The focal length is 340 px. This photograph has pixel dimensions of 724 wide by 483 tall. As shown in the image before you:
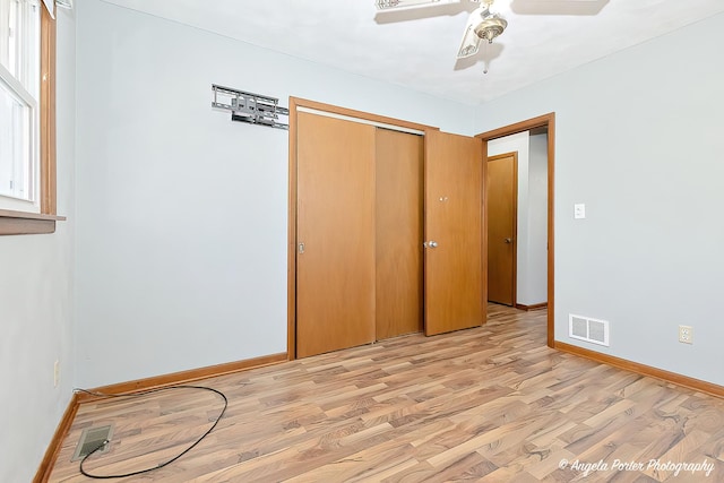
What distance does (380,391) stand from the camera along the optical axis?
2268 millimetres

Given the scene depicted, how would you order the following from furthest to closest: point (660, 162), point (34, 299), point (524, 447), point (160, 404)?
point (660, 162), point (160, 404), point (524, 447), point (34, 299)

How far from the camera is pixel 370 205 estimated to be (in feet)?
10.5

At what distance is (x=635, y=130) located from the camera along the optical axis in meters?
2.64

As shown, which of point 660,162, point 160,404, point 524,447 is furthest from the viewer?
point 660,162

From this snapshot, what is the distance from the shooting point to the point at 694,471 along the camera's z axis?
1509 millimetres

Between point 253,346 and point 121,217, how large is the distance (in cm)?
130

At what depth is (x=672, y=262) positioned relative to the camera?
2.45 m

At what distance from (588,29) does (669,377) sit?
8.36 ft

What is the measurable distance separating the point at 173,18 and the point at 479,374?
3304mm

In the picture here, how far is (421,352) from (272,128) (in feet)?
7.50

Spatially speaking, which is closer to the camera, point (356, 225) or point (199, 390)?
point (199, 390)

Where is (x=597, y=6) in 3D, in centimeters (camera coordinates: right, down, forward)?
(147, -147, 213)

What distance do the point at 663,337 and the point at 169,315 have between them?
3.54 m

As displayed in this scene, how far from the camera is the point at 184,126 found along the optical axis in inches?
94.2

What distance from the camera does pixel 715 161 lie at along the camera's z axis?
2.26 metres

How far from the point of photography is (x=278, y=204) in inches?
109

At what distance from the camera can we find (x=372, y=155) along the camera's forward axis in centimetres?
319

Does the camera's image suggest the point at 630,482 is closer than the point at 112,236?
Yes

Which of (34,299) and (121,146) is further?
(121,146)

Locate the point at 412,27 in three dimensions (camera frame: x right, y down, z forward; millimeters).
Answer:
(352, -1496, 2391)

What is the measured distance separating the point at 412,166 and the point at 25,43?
9.55 ft

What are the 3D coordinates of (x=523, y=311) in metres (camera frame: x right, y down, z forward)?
(2.18, 0.95, 4.61)
